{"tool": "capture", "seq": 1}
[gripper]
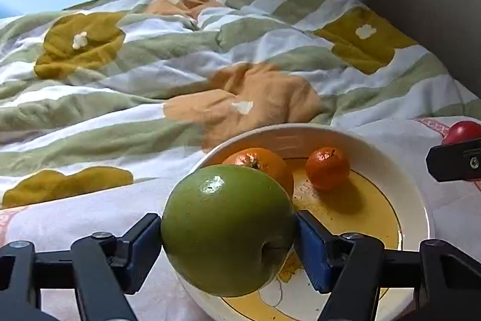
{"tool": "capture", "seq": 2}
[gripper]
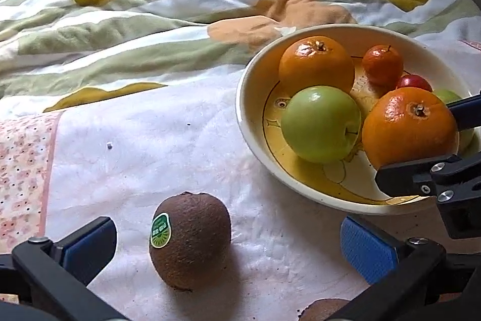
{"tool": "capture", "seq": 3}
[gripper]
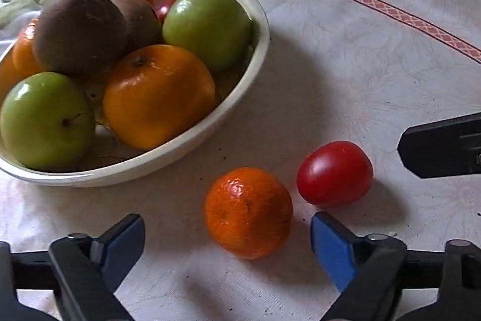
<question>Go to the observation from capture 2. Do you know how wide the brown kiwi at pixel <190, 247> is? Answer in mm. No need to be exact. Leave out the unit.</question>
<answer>48</answer>
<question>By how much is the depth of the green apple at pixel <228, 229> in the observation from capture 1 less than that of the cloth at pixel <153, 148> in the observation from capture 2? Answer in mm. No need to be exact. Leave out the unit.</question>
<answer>179</answer>
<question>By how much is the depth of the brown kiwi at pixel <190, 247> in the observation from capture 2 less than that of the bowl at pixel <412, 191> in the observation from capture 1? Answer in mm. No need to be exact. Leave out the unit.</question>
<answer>65</answer>
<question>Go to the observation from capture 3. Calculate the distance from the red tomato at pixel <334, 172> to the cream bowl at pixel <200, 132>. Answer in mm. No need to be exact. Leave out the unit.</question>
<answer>62</answer>
